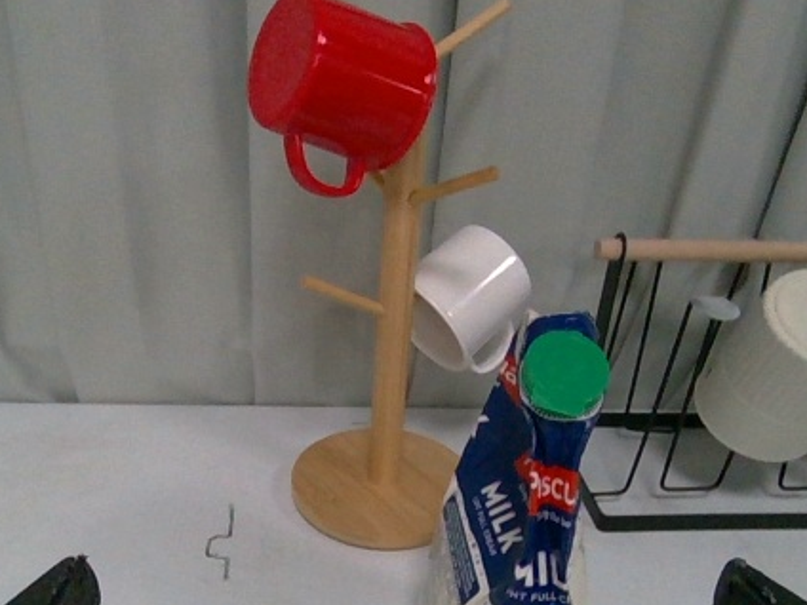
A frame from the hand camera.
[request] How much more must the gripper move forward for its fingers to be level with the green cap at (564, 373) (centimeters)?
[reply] 16.1 centimeters
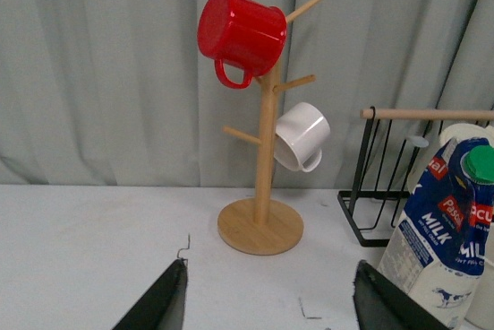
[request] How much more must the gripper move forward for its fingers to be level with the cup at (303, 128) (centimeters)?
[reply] 35.6 centimeters
